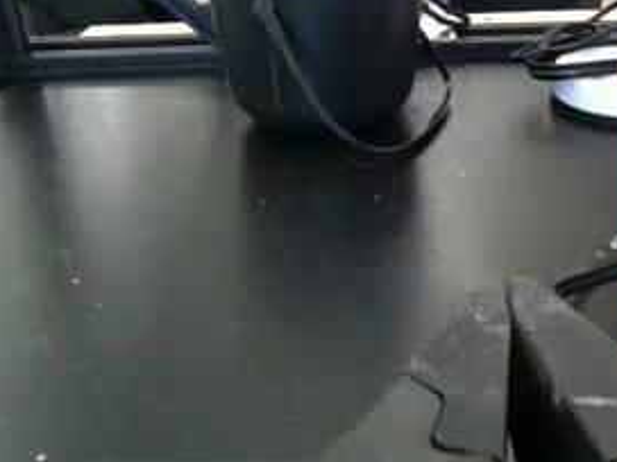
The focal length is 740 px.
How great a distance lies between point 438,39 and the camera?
0.734m

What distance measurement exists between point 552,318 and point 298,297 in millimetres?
307

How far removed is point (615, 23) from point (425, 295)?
39.3cm

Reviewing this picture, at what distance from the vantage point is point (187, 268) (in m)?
0.431

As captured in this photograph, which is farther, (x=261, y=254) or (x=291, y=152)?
(x=291, y=152)

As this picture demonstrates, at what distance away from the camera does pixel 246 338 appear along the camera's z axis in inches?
14.56

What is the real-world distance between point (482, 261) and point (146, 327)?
180 mm

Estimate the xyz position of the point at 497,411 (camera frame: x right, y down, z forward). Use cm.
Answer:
(1.7, 1.7, 6.6)

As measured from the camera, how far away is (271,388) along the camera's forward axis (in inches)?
13.28

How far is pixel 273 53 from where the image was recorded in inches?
20.44

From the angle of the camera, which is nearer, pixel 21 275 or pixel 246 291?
pixel 246 291

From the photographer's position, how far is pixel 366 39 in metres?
0.511

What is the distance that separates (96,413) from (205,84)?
426 millimetres

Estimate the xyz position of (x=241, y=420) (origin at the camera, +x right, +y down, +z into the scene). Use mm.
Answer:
(-27, 79, 322)

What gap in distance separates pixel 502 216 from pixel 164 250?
204 mm

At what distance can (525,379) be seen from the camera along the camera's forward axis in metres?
0.083

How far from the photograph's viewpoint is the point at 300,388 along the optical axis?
335 millimetres

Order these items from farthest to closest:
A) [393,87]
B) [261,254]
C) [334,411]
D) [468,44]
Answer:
[468,44] > [393,87] > [261,254] > [334,411]

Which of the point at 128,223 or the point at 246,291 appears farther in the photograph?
the point at 128,223

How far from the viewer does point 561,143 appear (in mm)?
529

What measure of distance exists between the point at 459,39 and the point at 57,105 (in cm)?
38.2

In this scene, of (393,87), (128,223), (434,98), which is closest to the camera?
(128,223)

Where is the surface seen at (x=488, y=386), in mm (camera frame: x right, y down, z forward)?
(18, 15, 72)
